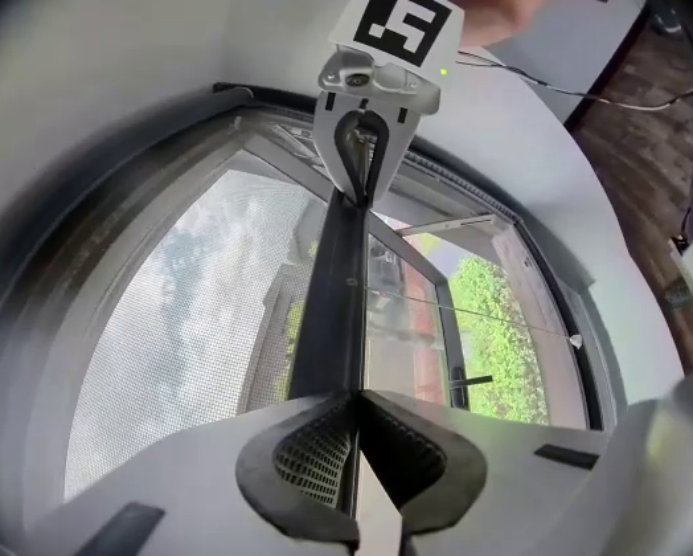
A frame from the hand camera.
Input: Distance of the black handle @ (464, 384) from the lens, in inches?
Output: 17.5
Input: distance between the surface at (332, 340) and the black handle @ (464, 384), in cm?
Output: 52.5
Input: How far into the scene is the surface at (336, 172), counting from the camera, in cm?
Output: 17.5
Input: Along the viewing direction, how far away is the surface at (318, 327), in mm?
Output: 120
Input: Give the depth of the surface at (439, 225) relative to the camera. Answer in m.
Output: 0.536
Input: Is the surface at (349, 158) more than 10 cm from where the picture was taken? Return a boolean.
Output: True
